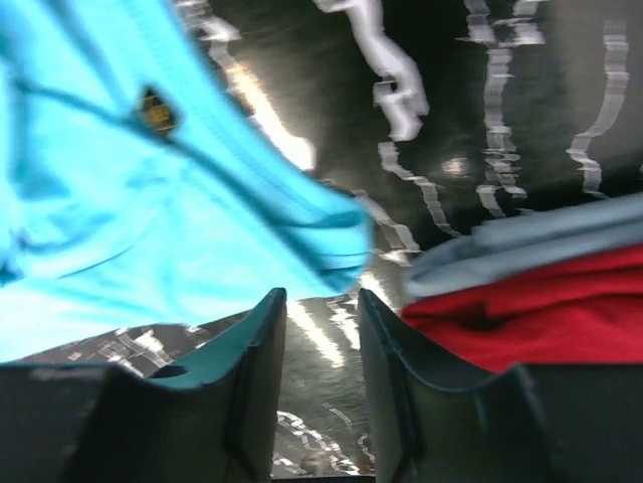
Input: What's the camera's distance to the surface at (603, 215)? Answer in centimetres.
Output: About 14.2 centimetres
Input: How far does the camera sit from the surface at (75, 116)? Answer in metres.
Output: About 0.150 metres
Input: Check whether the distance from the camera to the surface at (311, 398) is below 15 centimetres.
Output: No
